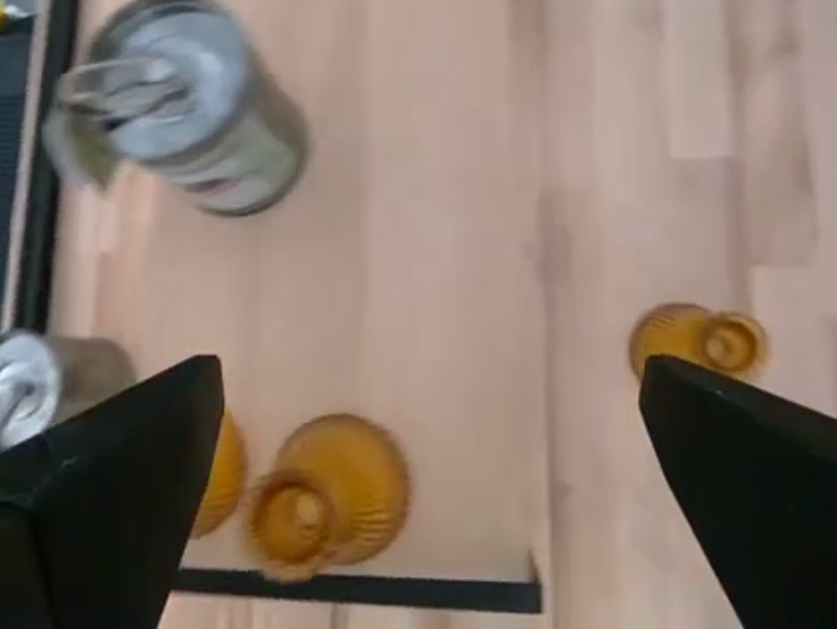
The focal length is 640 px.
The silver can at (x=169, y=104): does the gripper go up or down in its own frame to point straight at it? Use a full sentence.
To aim directly at the silver can at (x=169, y=104), the end effector must shift, in its own frame, up.
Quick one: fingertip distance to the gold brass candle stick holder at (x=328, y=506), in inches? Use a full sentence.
Distance from the claw tips to the gold brass candle stick holder at (x=328, y=506) is estimated at 6.5 inches.
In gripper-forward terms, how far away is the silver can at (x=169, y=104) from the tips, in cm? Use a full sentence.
In the gripper's forward direction, the gap from the tips to the silver can at (x=169, y=104) measures 17.6 centimetres.
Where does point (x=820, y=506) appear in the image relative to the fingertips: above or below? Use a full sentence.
Point (x=820, y=506) appears below the fingertips in the image.
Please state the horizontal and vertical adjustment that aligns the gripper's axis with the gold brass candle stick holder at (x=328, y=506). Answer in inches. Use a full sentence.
The sideways and vertical offset from the gripper's axis to the gold brass candle stick holder at (x=328, y=506) is 1.2 inches left and 4.6 inches down.
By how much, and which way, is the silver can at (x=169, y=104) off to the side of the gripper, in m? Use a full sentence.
Centering the tool tip on the silver can at (x=169, y=104) calls for a sideways translation of 0.098 metres left.
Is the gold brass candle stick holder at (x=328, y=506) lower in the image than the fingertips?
Yes.
